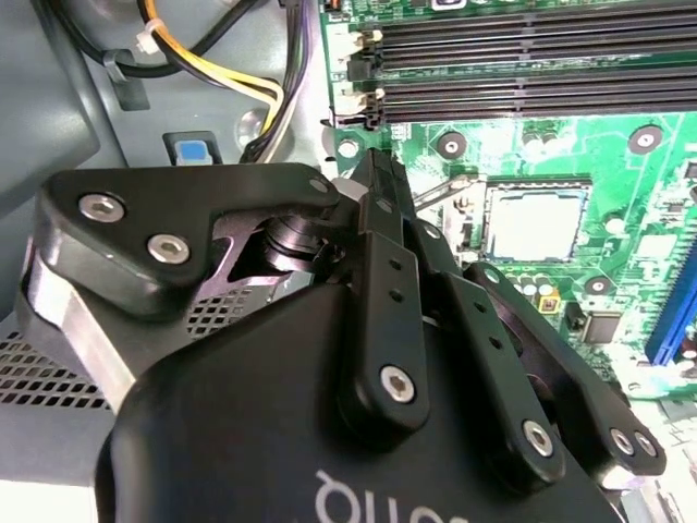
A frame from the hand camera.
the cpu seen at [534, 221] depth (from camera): 189 millimetres
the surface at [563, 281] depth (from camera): 214 millimetres
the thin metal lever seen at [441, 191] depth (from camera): 192 millimetres
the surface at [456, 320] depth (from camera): 96 millimetres
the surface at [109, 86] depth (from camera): 192 millimetres
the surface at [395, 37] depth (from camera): 153 millimetres
